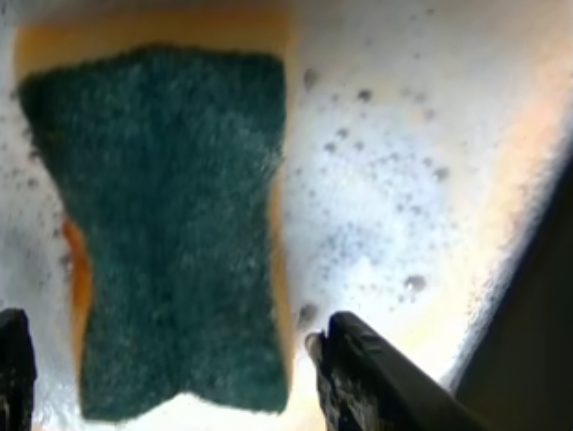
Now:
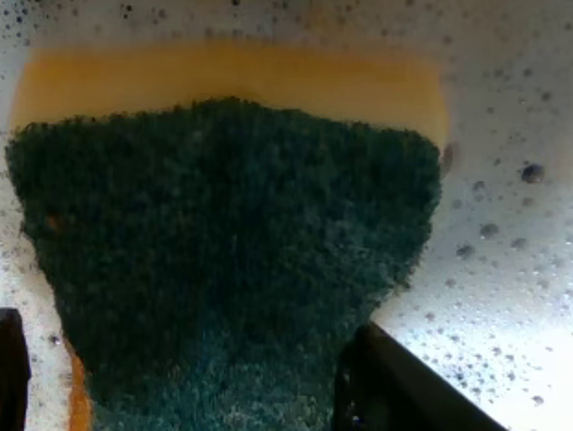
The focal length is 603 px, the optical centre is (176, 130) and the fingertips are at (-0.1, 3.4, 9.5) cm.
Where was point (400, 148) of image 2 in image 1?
[256, 63]
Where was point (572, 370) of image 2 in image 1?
[393, 239]
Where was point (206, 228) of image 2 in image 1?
[149, 131]
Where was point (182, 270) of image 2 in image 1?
[138, 161]
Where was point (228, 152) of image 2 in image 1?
[156, 78]
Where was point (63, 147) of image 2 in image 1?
[52, 85]
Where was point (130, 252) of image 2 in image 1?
[103, 151]
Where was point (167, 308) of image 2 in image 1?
[132, 188]
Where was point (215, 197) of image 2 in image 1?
[152, 109]
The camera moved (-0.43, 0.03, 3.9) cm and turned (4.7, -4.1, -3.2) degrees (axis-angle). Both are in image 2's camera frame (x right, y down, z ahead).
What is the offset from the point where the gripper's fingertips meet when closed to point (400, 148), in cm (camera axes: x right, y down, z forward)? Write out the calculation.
Same point in image 1: (256, 63)
Lens distortion: small
Corrected for the turn = (256, 63) rotated by (-4.7, 4.1, 3.2) degrees = (302, 118)
Shift in x = 302 - 400 = -98 px
Pixels from centre = 302 - 176 = 126 px
Depth = (focal length * move right - pixels from centre * move ahead) / shift = (603 * (-0.43) - 126 * 3.9) / (-98) = (-259.29 - 491.4) / (-98) = -750.69 / (-98) = 7.7 cm
Right of the camera = (x - centre x) * depth / focal length = (400 - 176) * 7.7 / 603 = 2.9 cm
Down from the camera = (y - centre y) * depth / focal length = (148 - 130) * 7.7 / 603 = 0.2 cm
Offset = (right, down, depth) - fingertips = (2.9, 0.2, 7.7) - (-0.1, 3.4, 9.5) = (3.0, -3.2, -1.8) cm
Between the fingers? no
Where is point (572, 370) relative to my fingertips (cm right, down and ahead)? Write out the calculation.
Same point in image 1: (393, 239)
Lens distortion: small
Corrected for the turn = (393, 239) rotated by (-4.7, 4.1, 3.2) degrees = (440, 309)
Shift in x = 440 - 572 = -132 px
Pixels from centre = 440 - 176 = 264 px
Depth = (focal length * move right - pixels from centre * move ahead) / shift = (603 * (-0.43) - 264 * 3.9) / (-132) = (-259.29 - 1029.6) / (-132) = -1288.89 / (-132) = 9.8 cm
Right of the camera = (x - centre x) * depth / focal length = (572 - 176) * 9.8 / 603 = 6.4 cm
Down from the camera = (y - centre y) * depth / focal length = (370 - 130) * 9.8 / 603 = 3.9 cm
Offset = (right, down, depth) - fingertips = (6.4, 3.9, 9.8) - (-0.1, 3.4, 9.5) = (6.5, 0.5, 0.3) cm
Between the fingers? no
